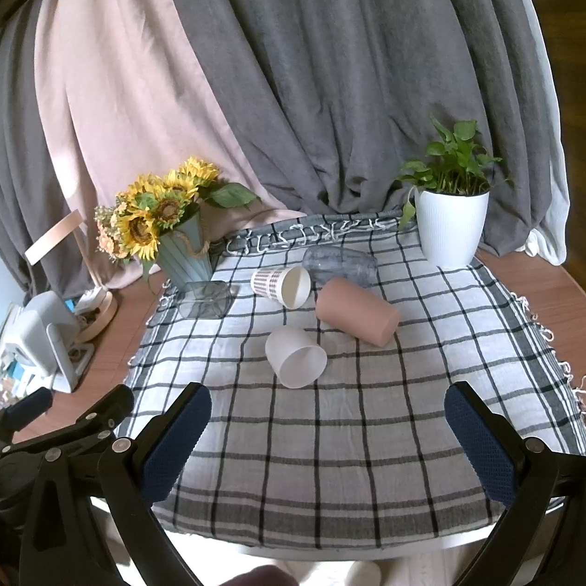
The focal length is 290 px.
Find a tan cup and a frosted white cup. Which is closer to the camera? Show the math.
Tan cup: at (347, 307), depth ≈ 38.5 cm
Frosted white cup: at (296, 359), depth ≈ 33.8 cm
Comparison: 33.8 < 38.5
Closer: frosted white cup
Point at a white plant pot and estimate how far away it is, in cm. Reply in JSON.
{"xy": [450, 221], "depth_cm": 42.9}
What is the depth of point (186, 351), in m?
0.44
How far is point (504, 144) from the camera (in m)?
0.39
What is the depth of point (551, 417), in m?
0.25
